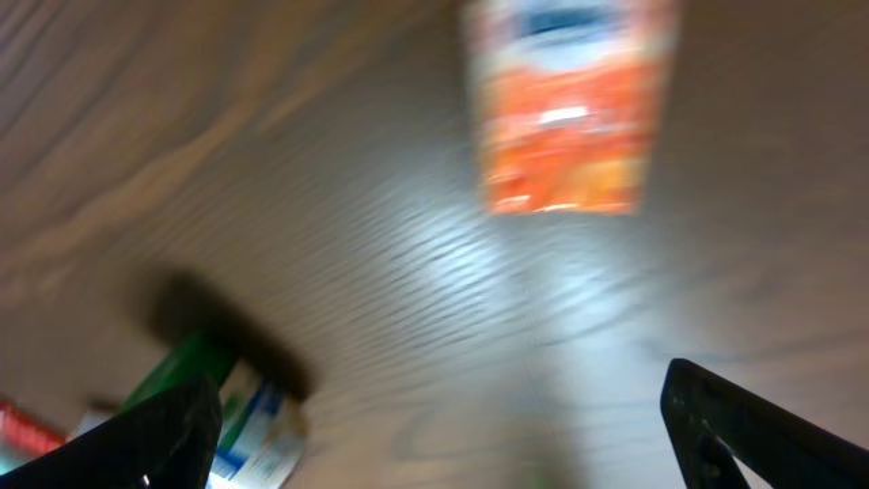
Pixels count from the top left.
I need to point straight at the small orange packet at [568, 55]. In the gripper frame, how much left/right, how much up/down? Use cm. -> Right: 4.6 centimeters, then up: 6.7 centimeters.
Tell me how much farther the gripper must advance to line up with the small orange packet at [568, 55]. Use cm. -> 9.1 centimeters.
